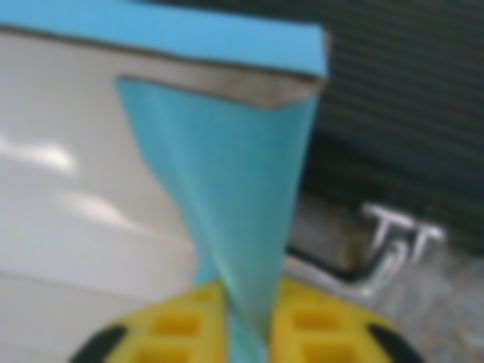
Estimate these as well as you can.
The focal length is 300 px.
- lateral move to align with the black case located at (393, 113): Right 4.7 centimeters.
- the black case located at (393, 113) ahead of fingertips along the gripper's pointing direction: 2.5 centimeters.
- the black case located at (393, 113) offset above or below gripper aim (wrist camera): Up 5.1 centimeters.
